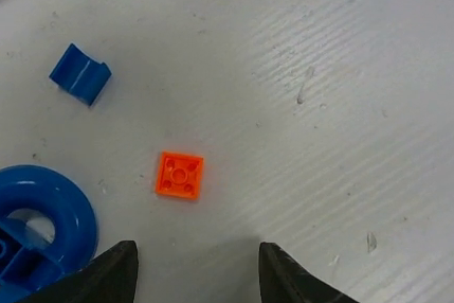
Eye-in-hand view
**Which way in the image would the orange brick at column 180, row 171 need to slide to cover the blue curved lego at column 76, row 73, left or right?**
Left

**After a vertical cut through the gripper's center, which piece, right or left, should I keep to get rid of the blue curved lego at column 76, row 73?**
Right

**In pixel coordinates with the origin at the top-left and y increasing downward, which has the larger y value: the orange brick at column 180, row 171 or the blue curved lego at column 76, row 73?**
The orange brick

